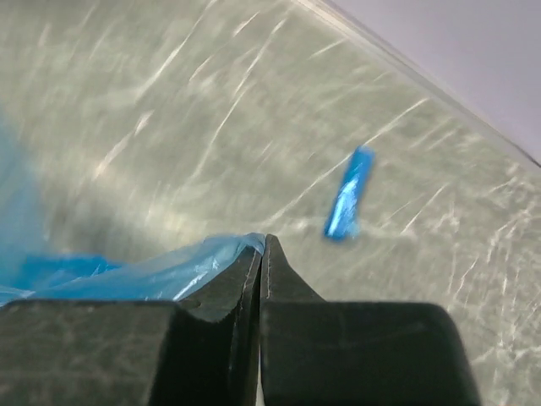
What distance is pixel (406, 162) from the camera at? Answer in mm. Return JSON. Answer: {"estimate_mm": 450}
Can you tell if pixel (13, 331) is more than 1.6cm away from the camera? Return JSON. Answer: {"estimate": true}
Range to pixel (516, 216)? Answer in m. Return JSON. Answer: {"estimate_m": 0.45}
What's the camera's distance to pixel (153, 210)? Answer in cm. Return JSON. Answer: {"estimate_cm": 38}
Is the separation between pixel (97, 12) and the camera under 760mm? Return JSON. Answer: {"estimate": true}
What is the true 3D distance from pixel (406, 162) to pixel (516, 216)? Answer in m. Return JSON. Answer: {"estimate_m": 0.17}
